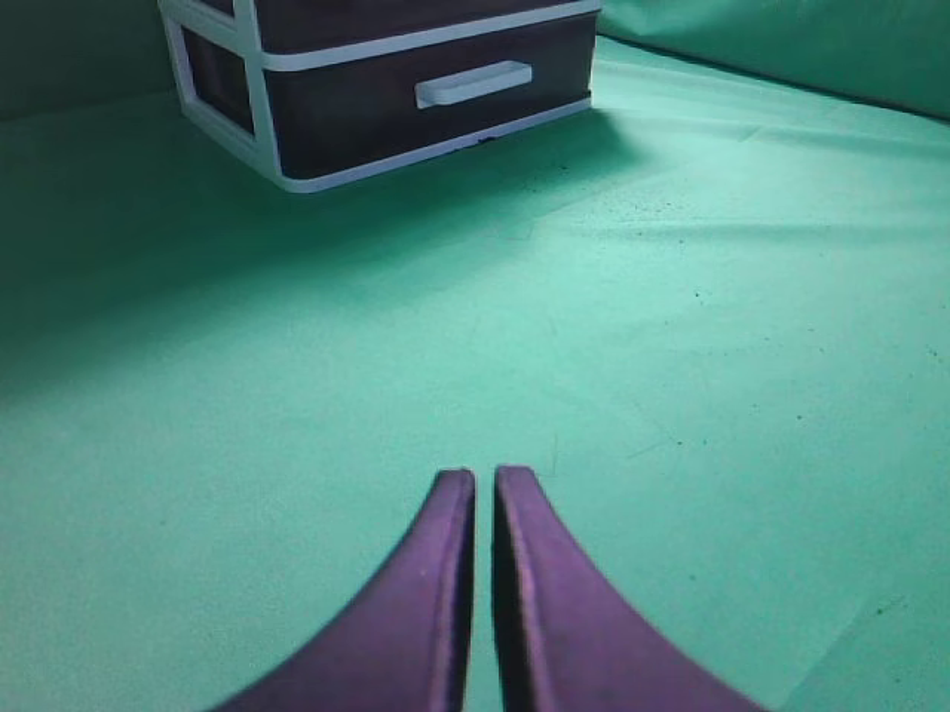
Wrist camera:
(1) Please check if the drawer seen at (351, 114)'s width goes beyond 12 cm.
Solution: No.
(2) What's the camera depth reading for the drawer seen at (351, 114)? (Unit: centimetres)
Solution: 56.8 cm.
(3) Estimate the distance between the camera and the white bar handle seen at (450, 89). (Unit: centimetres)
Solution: 58.5 cm.
